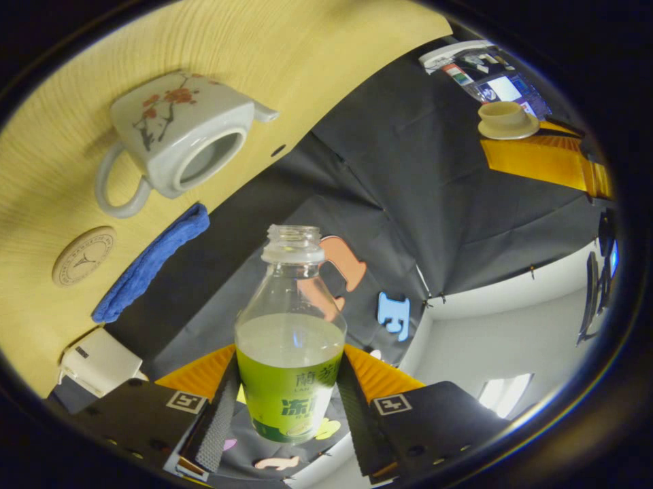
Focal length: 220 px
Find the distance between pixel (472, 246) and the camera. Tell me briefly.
Close to 106.6 cm.
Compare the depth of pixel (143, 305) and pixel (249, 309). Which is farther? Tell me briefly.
Farther: pixel (143, 305)
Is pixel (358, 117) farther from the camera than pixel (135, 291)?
yes
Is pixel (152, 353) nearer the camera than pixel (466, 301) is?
yes
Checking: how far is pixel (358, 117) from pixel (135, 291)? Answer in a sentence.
It's about 89.4 cm.
